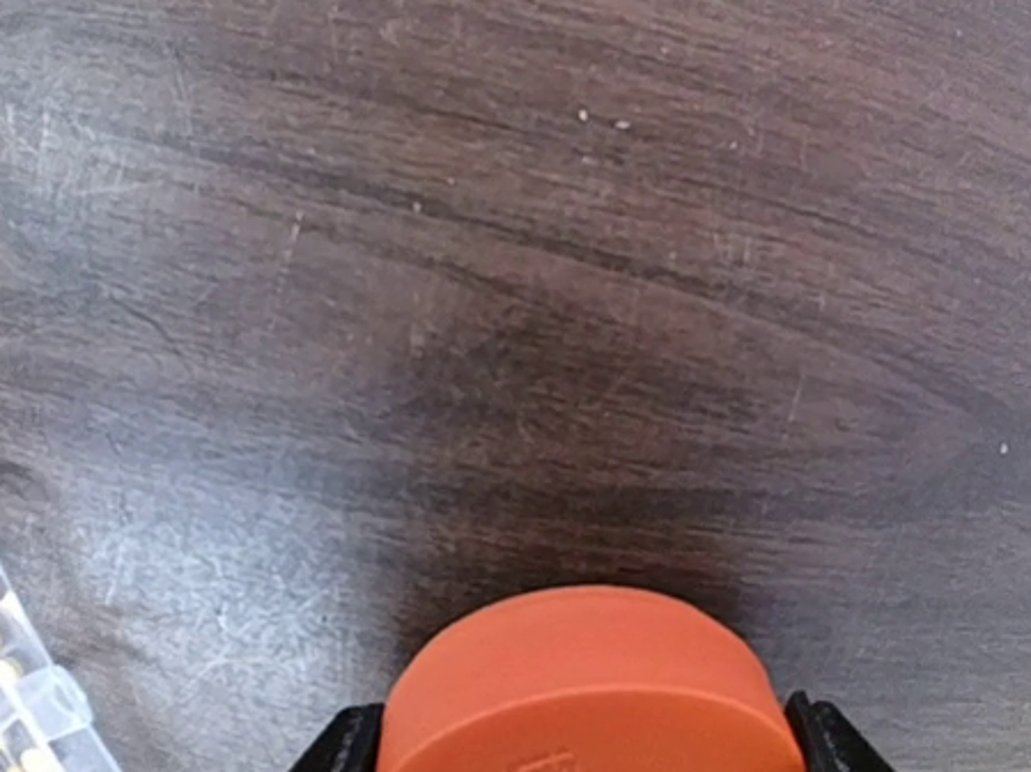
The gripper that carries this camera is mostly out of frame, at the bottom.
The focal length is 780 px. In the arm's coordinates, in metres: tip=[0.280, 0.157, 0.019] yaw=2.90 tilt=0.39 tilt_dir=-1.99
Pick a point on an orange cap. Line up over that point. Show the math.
Orange cap: at (582, 736)
Going straight down, the gripper lands at: (588, 747)
Offset right in the image ≈ -0.002 m
Offset up in the image ≈ 0.014 m
Image right, in the arm's axes = (cos(yaw), sin(yaw)) = (cos(2.90), sin(2.90)) = (-0.971, 0.239)
Image up, in the arm's axes = (-sin(yaw), cos(yaw)) = (-0.239, -0.971)
Move = offset right × image right + offset up × image up = -0.002 × (-0.971, 0.239) + 0.014 × (-0.239, -0.971) = (-0.001, -0.014) m
Target = tip + move = (0.280, 0.157) + (-0.001, -0.014) = (0.279, 0.143) m
Distance to move = √((-0.001)² + (-0.014)²) = 0.014 m
Lined up before the move (within 0.02 m)? 0.014 < 0.02, so yes
